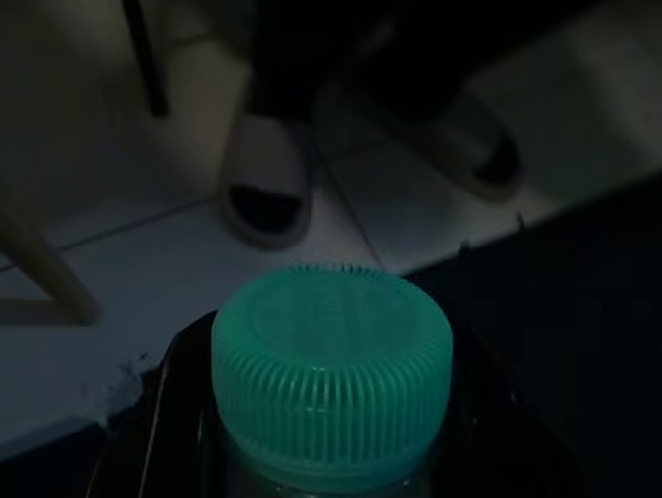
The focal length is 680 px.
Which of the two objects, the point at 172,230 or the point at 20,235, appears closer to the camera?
the point at 20,235

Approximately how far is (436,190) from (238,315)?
70.9cm

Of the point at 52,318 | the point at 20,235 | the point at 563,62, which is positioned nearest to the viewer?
the point at 20,235

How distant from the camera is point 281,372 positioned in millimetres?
67

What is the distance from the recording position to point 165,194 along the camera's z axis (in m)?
0.706

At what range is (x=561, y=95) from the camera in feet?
2.840

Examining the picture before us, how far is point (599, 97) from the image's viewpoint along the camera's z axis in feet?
2.875

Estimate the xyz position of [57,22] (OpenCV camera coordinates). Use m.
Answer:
(-0.331, -0.274, 0.772)

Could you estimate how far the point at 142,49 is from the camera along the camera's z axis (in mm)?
697

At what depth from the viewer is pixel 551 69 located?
2.882ft

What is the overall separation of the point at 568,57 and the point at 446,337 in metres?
0.904

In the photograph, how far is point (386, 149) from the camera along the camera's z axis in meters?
0.777

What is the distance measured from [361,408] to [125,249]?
636 millimetres

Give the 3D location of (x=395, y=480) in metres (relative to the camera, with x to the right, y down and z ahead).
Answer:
(0.006, 0.023, 0.071)

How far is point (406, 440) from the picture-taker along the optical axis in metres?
0.069

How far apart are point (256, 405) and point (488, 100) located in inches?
32.33

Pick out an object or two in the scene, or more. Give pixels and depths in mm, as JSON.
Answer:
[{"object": "green-capped bottle", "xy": [333, 380], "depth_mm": 66}]

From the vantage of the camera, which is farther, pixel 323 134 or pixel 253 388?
pixel 323 134
